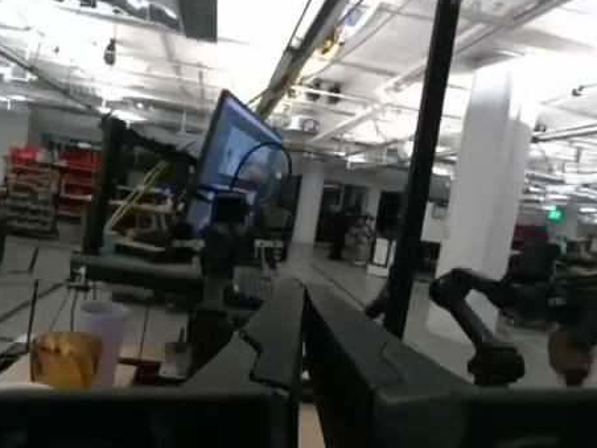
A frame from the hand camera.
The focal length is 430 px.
Q1. Depth of the point at column 28, row 139 from the viewer?
A1. 14.8ft

Q2. Looking from the camera, how much further away is the point at column 29, row 17 than the point at column 596, row 4?
A2. 2.6ft

Q3. distance camera the point at column 56, row 28
A3. 13.7ft

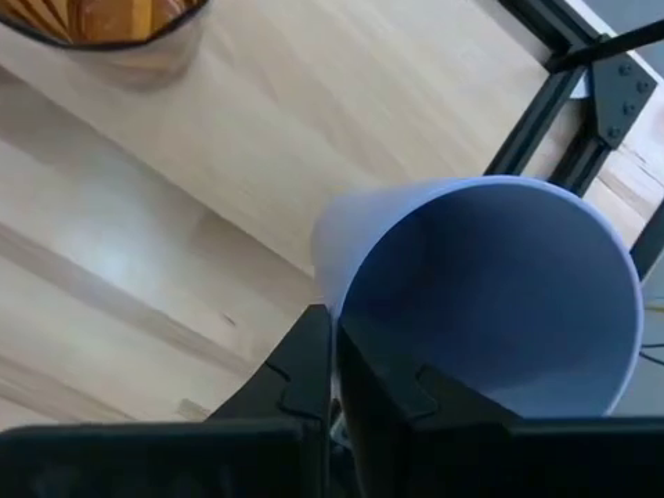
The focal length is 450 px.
Q4. Depth of the point at column 314, row 210 from the viewer?
A4. 0.9ft

Q5. Looking from the camera, how much further away is the point at column 64, row 122 than the point at column 399, row 430?
A5. 0.7ft

Q6. distance camera the point at column 577, row 277
A6. 0.4ft

